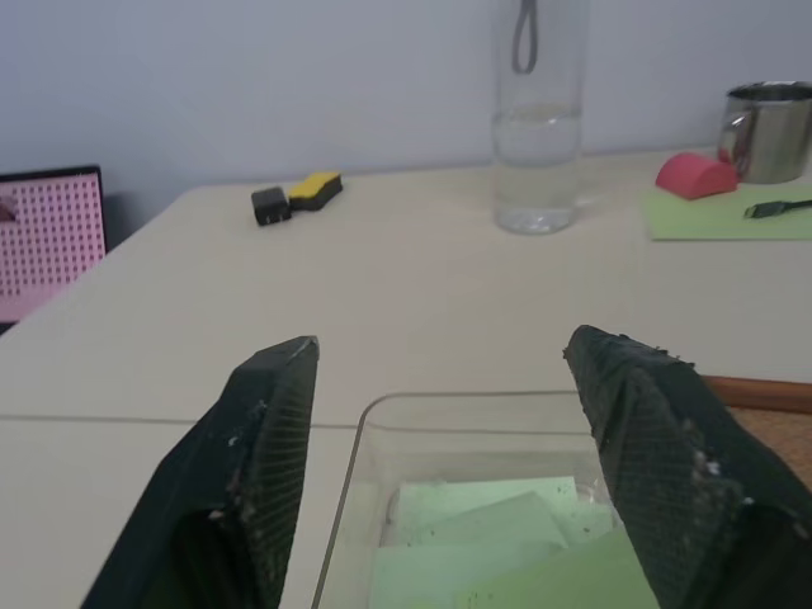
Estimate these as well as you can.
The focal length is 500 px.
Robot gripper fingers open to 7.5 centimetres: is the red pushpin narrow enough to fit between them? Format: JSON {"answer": true}
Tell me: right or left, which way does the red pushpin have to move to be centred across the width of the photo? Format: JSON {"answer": "left"}
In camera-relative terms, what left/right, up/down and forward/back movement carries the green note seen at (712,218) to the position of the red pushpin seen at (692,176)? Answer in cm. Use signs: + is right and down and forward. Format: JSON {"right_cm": 0.0, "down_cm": -4.4, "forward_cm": 3.0}
